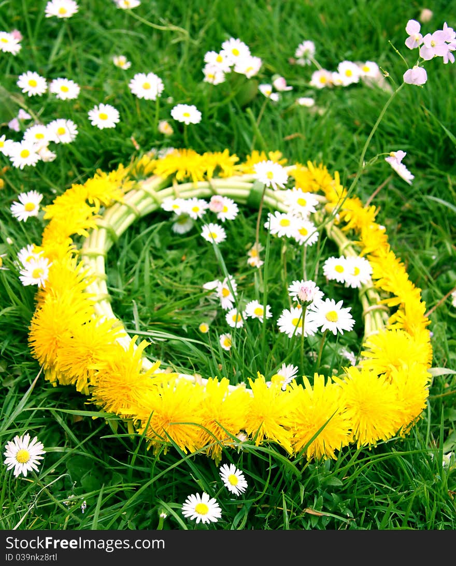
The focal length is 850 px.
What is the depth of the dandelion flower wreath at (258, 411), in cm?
48.1
